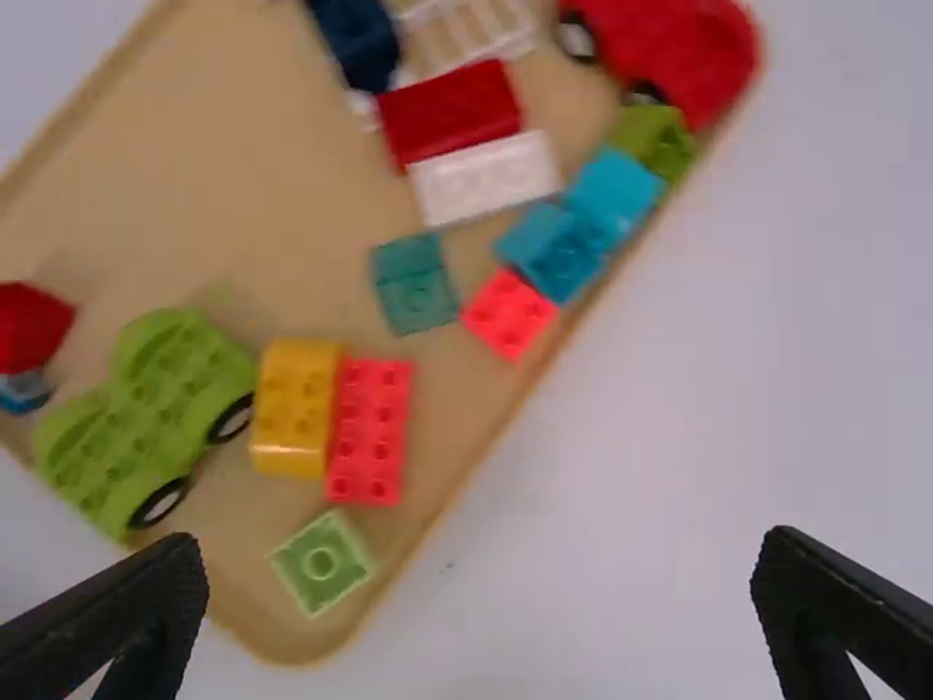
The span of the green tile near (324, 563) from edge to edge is 3.5 cm.
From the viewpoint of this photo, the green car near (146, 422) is 24.2 cm away.
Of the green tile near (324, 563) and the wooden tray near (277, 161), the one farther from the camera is the wooden tray.
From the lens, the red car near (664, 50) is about 26.0 cm away.
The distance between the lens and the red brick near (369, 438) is 25.4 cm.
